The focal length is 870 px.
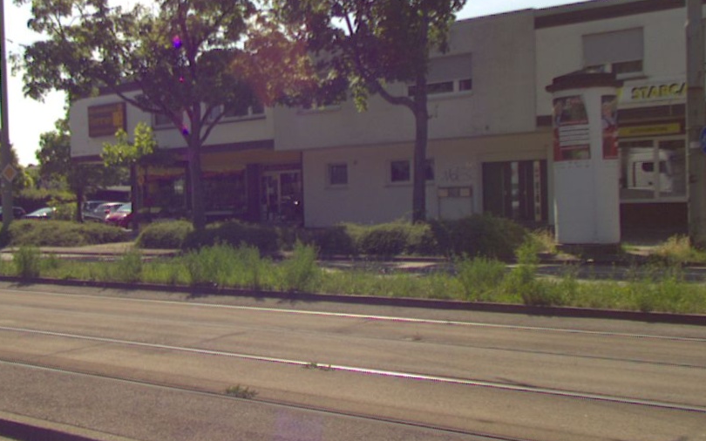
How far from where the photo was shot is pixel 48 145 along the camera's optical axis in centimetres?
6467

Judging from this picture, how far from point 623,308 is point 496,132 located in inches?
765

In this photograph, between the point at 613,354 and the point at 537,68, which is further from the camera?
the point at 537,68

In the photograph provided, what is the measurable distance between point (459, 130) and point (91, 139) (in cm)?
1799

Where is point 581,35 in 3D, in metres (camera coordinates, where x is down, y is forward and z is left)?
(-5.48, 28.24, -6.75)

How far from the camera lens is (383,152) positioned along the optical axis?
33734 mm

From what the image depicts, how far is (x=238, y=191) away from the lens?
124 feet

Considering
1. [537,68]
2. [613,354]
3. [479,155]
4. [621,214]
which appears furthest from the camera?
[479,155]

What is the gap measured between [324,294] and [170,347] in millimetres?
3888

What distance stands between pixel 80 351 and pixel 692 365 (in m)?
5.63

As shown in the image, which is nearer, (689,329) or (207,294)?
(689,329)

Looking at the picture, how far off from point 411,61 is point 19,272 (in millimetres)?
11418

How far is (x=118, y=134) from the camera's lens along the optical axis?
125 ft

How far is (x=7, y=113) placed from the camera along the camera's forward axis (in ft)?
107

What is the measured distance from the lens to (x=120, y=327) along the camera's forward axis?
10.2m

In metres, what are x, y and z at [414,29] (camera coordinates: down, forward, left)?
(-5.20, 25.08, -1.61)

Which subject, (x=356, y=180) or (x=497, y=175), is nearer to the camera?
(x=497, y=175)

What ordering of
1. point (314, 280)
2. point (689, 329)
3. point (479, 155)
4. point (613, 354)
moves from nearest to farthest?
1. point (613, 354)
2. point (689, 329)
3. point (314, 280)
4. point (479, 155)

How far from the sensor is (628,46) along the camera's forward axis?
27693mm

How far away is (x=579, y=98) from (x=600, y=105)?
0.48m

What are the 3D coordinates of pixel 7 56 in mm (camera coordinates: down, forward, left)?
(-6080, 31219, 13042)

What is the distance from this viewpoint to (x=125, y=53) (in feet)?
84.3

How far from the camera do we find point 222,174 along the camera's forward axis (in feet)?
124
